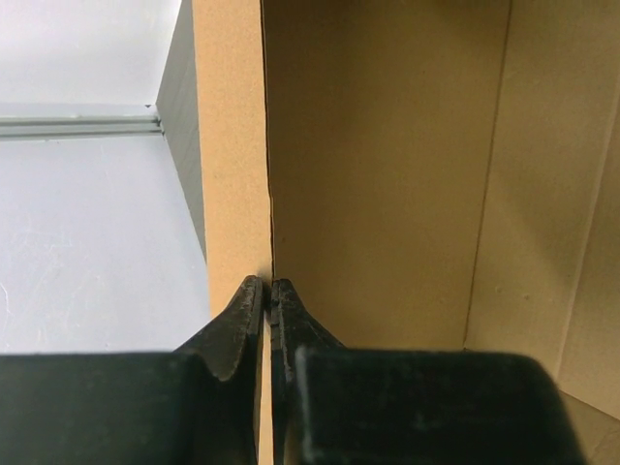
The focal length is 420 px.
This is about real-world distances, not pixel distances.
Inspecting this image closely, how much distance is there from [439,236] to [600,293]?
8.4cm

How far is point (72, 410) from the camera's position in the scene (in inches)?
1.16

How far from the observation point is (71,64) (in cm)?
65.4

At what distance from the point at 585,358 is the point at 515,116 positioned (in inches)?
5.46

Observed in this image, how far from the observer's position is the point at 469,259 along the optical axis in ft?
0.909

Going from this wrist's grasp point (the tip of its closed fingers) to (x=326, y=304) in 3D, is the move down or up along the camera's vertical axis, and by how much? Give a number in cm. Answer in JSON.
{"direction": "down", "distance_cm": 2.0}

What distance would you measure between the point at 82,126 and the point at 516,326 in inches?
31.13

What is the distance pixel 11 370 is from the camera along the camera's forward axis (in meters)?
0.031

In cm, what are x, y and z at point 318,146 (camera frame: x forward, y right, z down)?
(21.1, 0.4, -4.3)

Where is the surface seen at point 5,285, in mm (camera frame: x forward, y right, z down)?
(606, -473, 82)

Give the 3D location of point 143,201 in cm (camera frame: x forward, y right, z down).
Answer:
(78.1, -32.0, -6.1)

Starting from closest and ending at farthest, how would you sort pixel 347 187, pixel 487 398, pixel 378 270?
pixel 487 398 < pixel 347 187 < pixel 378 270

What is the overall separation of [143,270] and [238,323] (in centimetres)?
68.6

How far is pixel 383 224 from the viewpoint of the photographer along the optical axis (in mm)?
238

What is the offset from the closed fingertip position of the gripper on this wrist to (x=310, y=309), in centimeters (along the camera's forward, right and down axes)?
(7.6, 1.6, 2.2)

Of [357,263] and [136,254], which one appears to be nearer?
[357,263]

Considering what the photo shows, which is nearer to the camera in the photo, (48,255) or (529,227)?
(529,227)

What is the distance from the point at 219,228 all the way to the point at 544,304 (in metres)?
0.199

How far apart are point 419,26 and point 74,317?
2.113ft

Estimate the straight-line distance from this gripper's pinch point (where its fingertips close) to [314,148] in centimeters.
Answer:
8.8

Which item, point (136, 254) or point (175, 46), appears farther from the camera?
point (136, 254)

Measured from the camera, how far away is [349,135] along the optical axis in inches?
8.57

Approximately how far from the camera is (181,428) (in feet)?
0.110

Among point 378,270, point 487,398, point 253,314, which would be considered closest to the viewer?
point 487,398

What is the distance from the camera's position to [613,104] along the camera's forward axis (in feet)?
0.699

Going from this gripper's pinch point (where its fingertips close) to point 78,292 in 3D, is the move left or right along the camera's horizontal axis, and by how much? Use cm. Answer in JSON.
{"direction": "left", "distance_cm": 36.4}

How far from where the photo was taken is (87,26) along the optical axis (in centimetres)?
60.7
